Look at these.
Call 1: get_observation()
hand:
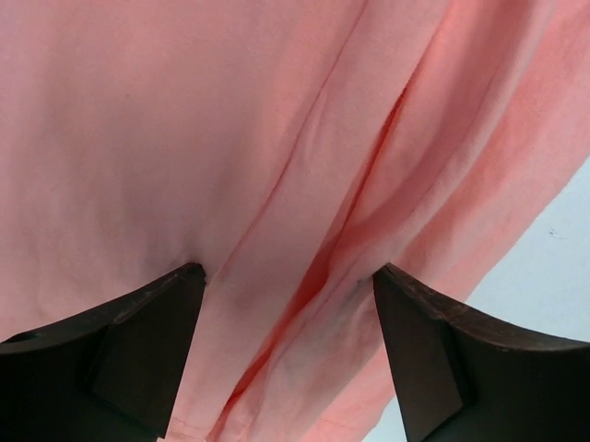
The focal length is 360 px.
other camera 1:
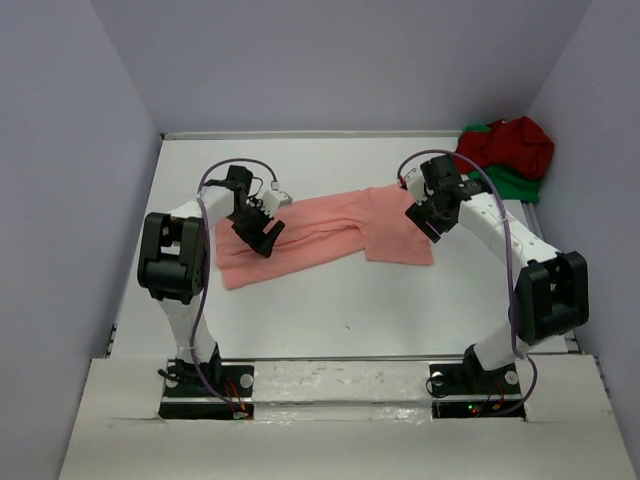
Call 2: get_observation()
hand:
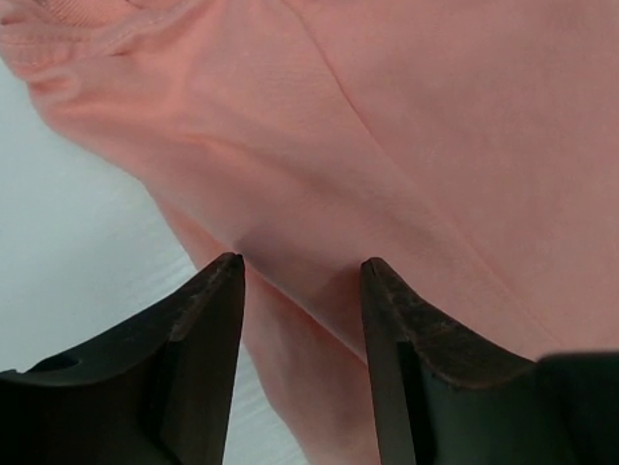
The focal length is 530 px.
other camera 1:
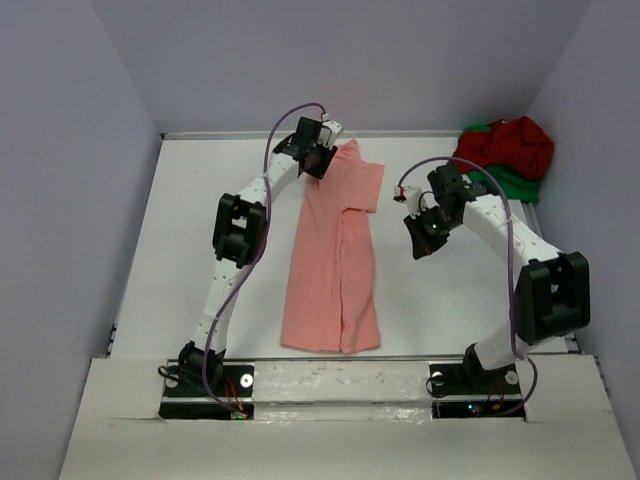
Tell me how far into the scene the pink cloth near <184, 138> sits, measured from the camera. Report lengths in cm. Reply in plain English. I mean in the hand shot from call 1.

11.9 cm, roughly.

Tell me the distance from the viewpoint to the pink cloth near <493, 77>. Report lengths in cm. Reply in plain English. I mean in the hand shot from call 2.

16.0 cm or so.

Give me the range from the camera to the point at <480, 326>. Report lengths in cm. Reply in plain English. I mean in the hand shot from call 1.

Somewhere near 7.9 cm.

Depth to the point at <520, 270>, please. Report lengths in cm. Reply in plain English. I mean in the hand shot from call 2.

Somewhere near 16.5 cm.

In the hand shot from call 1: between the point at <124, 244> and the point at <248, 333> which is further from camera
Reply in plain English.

The point at <248, 333> is the farther one.

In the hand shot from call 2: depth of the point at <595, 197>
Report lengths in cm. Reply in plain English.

Approximately 16.1 cm.

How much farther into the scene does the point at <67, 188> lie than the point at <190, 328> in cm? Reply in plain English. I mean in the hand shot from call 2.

Around 9.1 cm deeper.

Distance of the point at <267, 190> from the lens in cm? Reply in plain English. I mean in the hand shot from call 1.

It's 12.8 cm away.

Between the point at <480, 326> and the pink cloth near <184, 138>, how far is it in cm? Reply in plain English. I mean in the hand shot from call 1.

Close to 10.1 cm.

